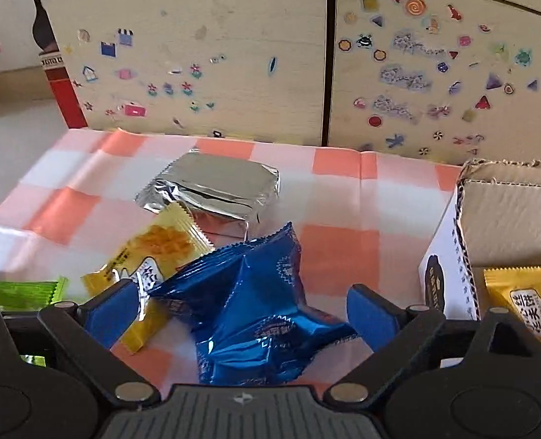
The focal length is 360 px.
The estimated depth of point 389,17 from the camera is 228 millimeters.
Of point 481,25 and point 437,131, the camera is closer to point 481,25.
Between point 98,305 and point 220,20, the one more in the foreground is point 98,305.
